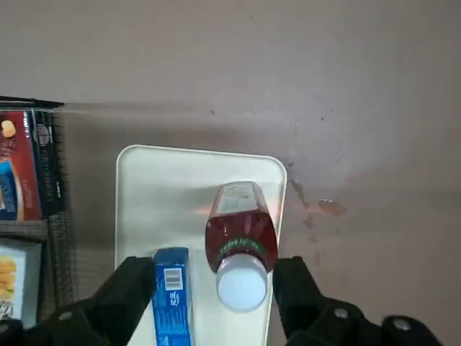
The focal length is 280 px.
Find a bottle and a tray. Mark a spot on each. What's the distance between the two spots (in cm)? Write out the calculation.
Bottle: pixel (240, 238), depth ≈ 24.7 cm
Tray: pixel (167, 185), depth ≈ 44.7 cm
Gap in the image plane ≈ 11.9 cm
Depth gap = 44.7 − 24.7 = 20.0 cm
Straight-line distance = √(gap in the image plane² + depth gap²) = √(11.9² + 20.0²) = 23.3 cm
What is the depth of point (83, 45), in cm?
41.6
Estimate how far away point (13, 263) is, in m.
0.420
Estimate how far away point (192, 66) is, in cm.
41.9
